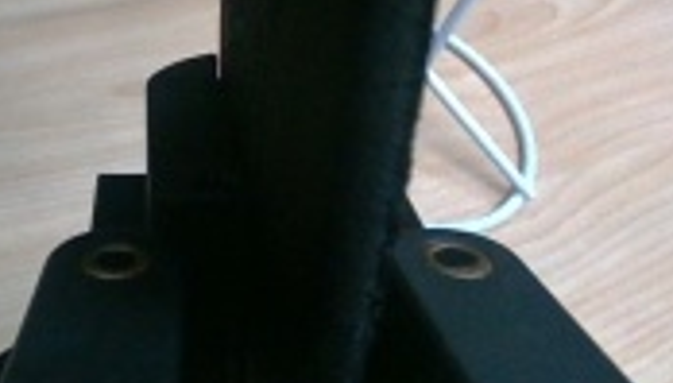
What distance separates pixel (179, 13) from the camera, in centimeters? Estimated at 36.3 centimeters.
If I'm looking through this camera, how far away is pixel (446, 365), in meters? The depth is 0.068 meters.
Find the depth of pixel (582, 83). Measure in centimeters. Estimated at 43.7 centimeters.
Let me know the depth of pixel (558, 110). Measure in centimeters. Depth: 41.7 centimeters.
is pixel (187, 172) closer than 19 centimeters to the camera yep
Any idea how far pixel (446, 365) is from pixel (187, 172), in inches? Estimated: 1.3 inches.
